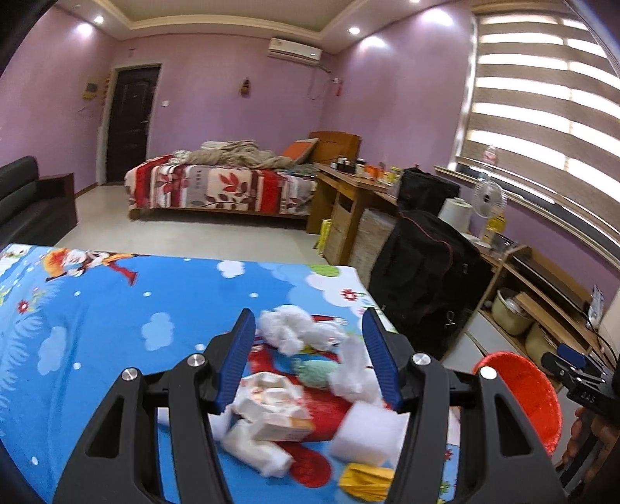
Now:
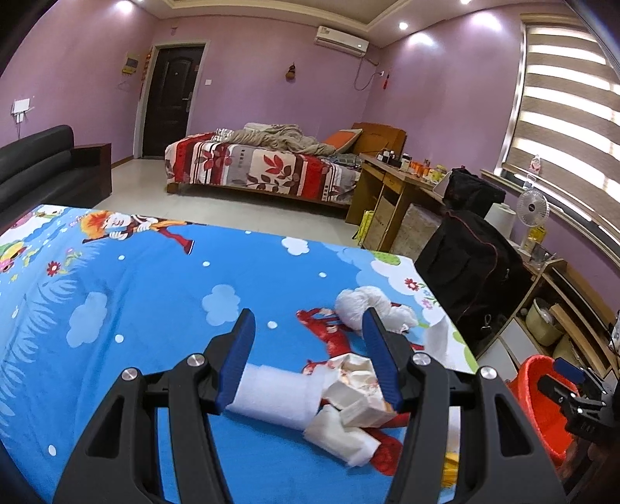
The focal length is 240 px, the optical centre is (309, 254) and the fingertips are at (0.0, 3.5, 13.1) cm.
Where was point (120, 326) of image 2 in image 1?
[77, 356]
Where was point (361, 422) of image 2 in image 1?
[269, 437]
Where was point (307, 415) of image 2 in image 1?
[225, 428]
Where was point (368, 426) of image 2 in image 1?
[282, 440]
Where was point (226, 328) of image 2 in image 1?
[162, 351]
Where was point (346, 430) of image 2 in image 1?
[256, 443]
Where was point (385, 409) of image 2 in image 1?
[291, 425]
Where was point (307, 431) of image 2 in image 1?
[224, 443]
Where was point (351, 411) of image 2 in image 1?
[254, 427]
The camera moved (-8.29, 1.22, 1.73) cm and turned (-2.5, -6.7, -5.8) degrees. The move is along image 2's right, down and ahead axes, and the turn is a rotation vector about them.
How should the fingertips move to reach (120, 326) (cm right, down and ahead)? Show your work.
Match in image 1: (77, 356)
Lens distortion: too large to triangulate
Estimated depth ≈ 22.3 cm
Right of the camera ≈ -23.9 cm
Down from the camera ≈ 9.1 cm
Offset = (right, down, depth) − fingertips = (-23.9, 9.1, 22.3) − (0.0, 3.5, 13.1) = (-23.9, 5.6, 9.2) cm
Between the fingers? no
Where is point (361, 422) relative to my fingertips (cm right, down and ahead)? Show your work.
Match in image 1: (269, 437)
Lens distortion: too large to triangulate
Estimated depth ≈ 17.6 cm
Right of the camera ≈ 4.8 cm
Down from the camera ≈ 15.4 cm
Offset = (right, down, depth) − fingertips = (4.8, 15.4, 17.6) − (0.0, 3.5, 13.1) = (4.8, 11.9, 4.5) cm
Between the fingers? no
